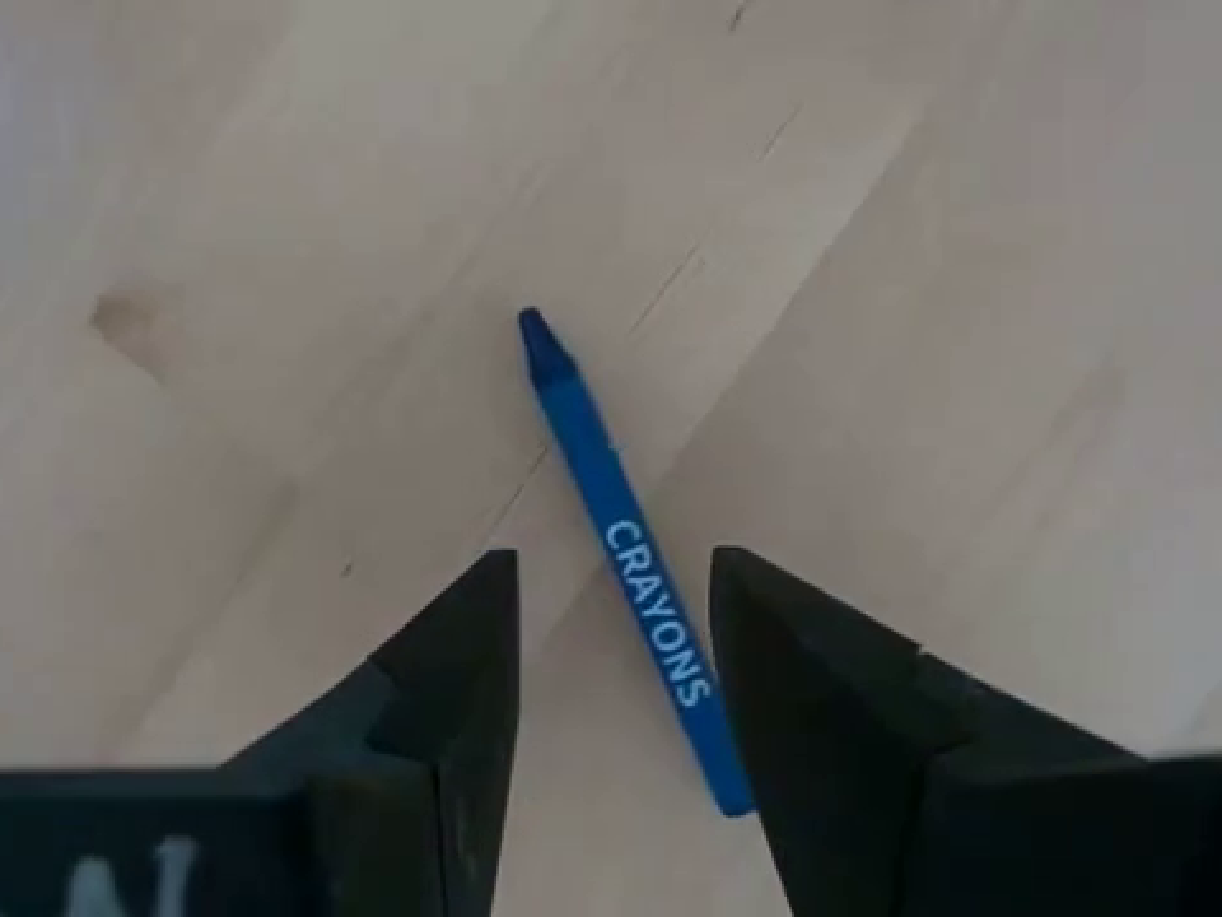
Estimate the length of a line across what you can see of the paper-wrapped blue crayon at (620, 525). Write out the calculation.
True span ≈ 8.8 cm
Edges: (526, 309), (746, 813)
Span in pixels = √((746 - 526)² + (813 - 309)²) = 550 px
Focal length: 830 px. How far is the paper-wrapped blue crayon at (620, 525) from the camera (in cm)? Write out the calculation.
Depth = focal length · true span / span in pixels = 830 · 8.8 / 550 = 13.3 cm
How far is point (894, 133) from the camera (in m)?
0.13
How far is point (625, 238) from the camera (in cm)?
13.6
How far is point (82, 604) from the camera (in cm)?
14.1
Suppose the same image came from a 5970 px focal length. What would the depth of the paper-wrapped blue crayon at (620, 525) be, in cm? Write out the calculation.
Depth = focal length · true span / span in pixels = 5970 · 8.8 / 550 = 95.5 cm
